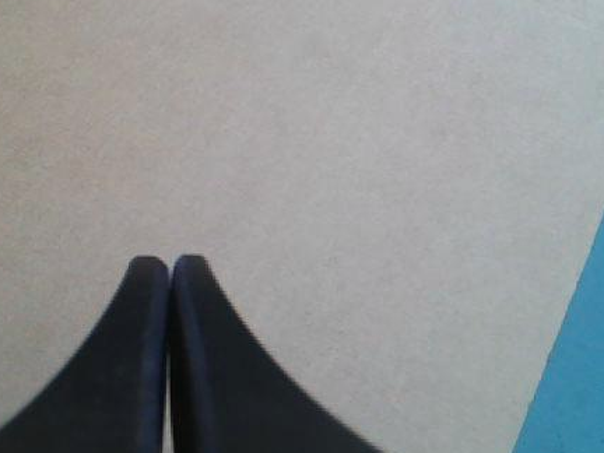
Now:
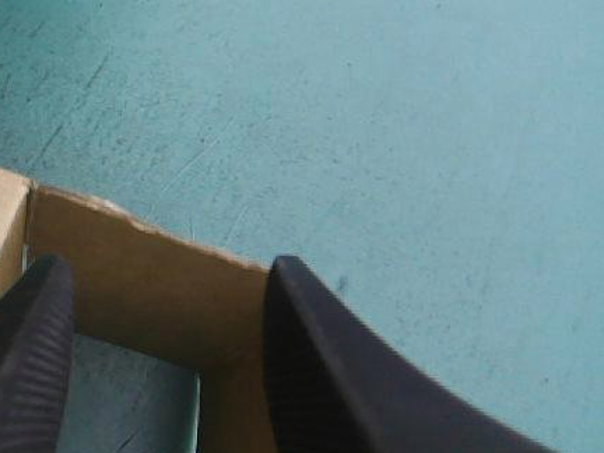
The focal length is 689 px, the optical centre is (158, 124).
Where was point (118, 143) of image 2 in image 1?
out of view
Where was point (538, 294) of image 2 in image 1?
out of view
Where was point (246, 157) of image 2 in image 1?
out of view
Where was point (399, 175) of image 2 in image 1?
out of view
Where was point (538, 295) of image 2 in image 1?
out of view
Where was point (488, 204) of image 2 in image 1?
out of view
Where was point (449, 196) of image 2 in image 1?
out of view
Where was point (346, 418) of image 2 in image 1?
on the gripper
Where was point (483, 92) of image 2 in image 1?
out of view
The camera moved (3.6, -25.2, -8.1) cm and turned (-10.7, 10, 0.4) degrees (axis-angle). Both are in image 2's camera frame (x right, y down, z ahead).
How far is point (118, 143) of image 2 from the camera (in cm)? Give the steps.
Match in image 1: out of view, so can't triangulate
Depth by eye ≈ 42.3 cm
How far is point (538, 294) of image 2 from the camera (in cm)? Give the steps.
Match in image 1: out of view, so can't triangulate
Depth by eye ≈ 43.3 cm
